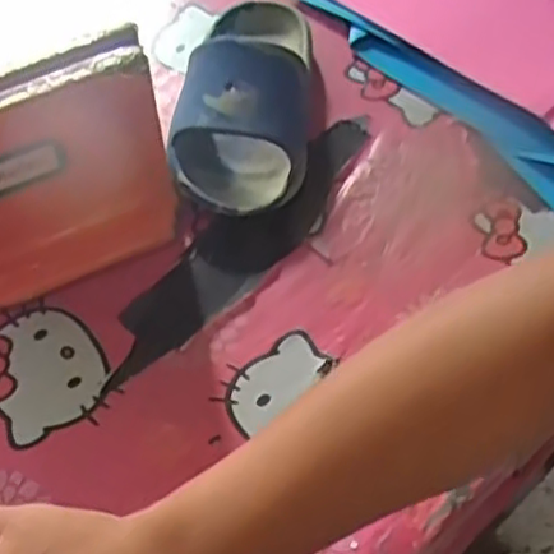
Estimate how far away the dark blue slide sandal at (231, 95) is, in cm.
51.9
